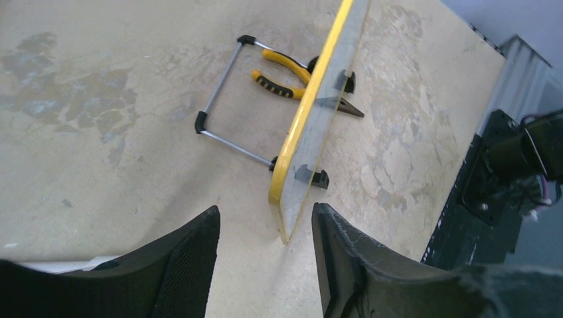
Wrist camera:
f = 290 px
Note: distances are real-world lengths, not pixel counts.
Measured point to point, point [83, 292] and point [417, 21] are five hundred eighty-seven millimetres apart.
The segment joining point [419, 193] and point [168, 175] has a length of three hundred thirty millimetres.
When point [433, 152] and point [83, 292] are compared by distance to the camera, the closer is point [83, 292].
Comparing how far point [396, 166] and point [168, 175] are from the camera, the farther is point [396, 166].
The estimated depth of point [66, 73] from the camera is three hundred nine millimetres.
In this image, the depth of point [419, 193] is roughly three hundred ninety-nine millimetres.
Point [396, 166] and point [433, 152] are seventy-seven millimetres apart.
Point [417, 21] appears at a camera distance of four hundred ninety-six millimetres.
